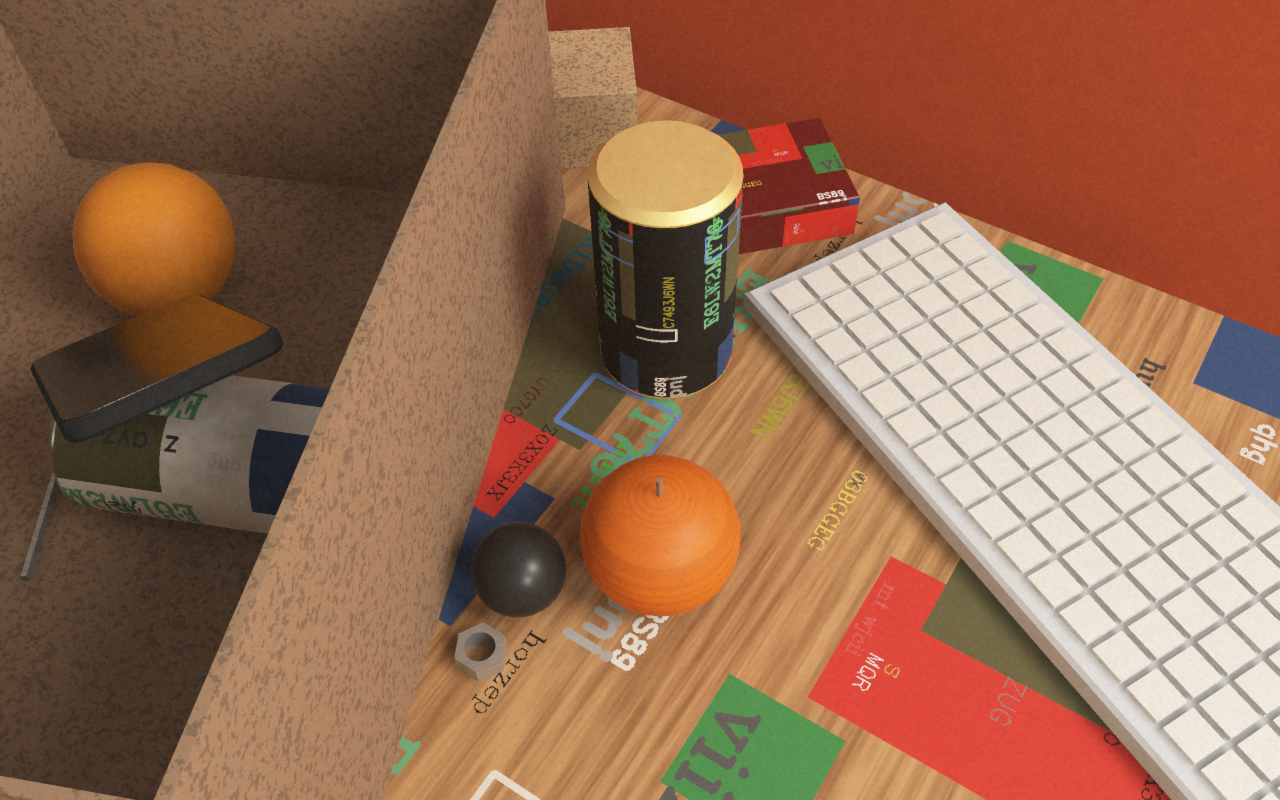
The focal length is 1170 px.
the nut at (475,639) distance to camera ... 48.7 centimetres
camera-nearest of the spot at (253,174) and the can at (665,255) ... the can at (665,255)
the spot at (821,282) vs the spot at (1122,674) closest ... the spot at (1122,674)
